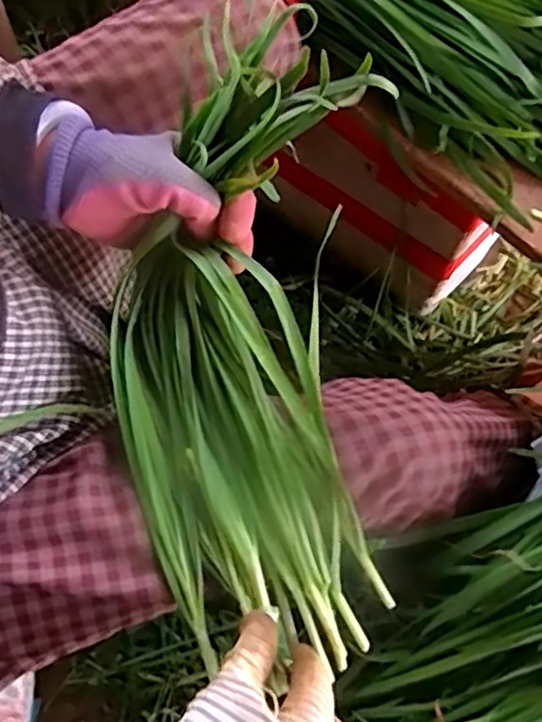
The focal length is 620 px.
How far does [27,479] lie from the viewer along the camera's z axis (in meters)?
0.390

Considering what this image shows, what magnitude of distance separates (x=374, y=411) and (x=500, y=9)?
304 mm

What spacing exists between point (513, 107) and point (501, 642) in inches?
14.58

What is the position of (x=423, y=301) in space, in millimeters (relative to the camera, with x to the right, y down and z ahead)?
(183, -74, 756)

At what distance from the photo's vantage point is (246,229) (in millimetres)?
374

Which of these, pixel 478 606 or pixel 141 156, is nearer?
pixel 141 156

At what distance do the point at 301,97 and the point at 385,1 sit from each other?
0.514ft

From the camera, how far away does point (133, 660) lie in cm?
68.0

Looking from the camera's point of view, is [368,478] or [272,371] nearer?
[272,371]

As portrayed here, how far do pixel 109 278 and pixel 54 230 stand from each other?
0.202 feet

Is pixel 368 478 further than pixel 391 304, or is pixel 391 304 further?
pixel 391 304

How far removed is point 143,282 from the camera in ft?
1.279

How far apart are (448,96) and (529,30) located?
71mm

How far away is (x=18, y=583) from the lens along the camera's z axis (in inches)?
14.09

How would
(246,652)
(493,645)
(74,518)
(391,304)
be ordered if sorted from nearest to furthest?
(246,652) → (74,518) → (493,645) → (391,304)

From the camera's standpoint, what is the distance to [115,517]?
374mm

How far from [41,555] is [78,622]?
49 millimetres

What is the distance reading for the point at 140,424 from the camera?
38.6cm

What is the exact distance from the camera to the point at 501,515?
43.7 cm

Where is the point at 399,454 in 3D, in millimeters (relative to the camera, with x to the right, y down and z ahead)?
(79, 56, 392)

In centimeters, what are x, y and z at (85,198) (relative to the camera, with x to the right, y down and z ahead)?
(-10.9, -9.6, 35.9)

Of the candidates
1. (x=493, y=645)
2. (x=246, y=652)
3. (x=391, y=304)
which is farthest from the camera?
(x=391, y=304)

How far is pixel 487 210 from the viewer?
0.457 m
